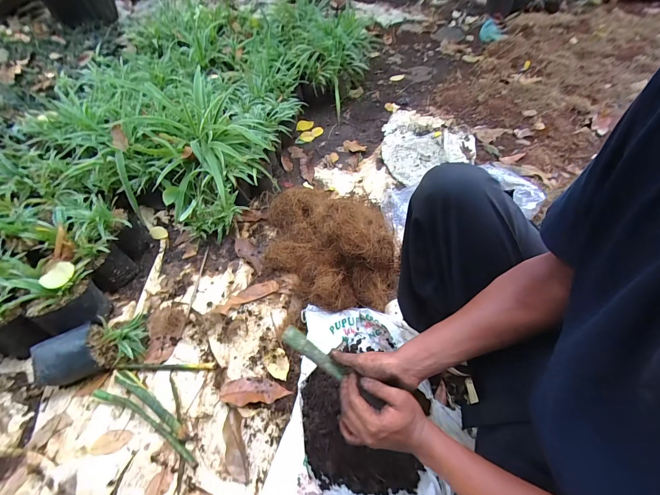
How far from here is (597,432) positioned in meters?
0.249

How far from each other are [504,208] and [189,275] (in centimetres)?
85.2

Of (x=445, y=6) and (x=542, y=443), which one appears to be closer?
(x=542, y=443)

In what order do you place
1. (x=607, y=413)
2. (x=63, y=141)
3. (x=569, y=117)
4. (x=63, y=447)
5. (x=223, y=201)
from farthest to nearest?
(x=569, y=117), (x=63, y=141), (x=223, y=201), (x=63, y=447), (x=607, y=413)

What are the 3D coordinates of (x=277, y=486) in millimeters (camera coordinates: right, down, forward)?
(-97, 438, 545)

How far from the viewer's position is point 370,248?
69.3 cm

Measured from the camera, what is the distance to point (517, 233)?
0.409m

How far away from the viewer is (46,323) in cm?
70.9

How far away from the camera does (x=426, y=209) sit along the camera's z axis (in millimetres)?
424

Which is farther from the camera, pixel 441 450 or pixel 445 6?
pixel 445 6

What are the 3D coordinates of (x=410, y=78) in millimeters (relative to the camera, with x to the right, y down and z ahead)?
(443, -929, 1638)

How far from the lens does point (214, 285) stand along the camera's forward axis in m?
0.883

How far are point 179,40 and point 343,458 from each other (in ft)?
5.605

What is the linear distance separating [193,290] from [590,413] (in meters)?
0.880

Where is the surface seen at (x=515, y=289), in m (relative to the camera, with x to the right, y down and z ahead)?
(0.236, 0.054, 0.379)

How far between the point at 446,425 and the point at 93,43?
2.293 m

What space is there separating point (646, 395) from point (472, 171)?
308mm

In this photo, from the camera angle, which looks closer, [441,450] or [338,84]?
[441,450]

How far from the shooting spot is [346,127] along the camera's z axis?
4.489 feet

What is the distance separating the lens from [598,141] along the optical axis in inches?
44.17

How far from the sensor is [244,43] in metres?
1.373

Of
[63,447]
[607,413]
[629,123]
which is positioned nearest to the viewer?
[629,123]

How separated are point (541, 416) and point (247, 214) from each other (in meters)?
0.920
